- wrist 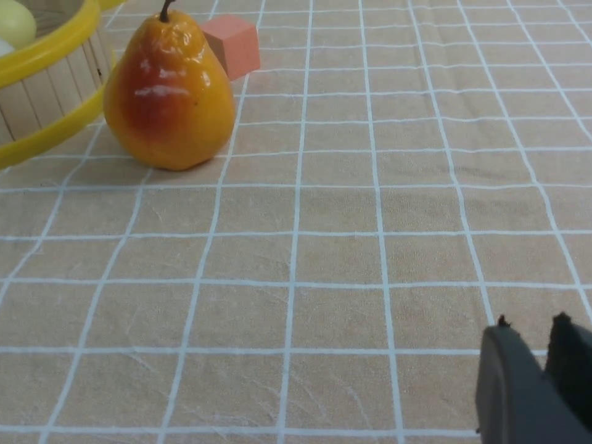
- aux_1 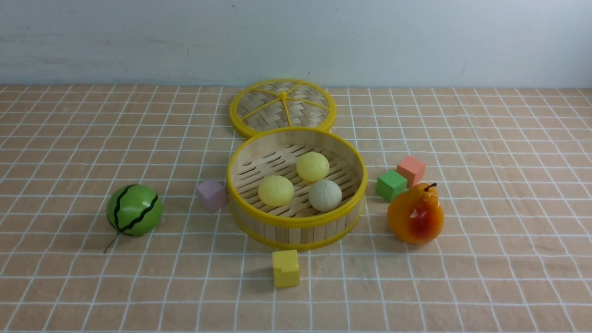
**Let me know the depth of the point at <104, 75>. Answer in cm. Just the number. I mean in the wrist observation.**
43

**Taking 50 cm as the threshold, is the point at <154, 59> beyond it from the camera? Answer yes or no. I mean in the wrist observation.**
no

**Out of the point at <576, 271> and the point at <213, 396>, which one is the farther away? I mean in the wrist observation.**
point at <576, 271>

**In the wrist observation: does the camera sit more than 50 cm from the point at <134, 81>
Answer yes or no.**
no

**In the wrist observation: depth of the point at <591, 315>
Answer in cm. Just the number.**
26

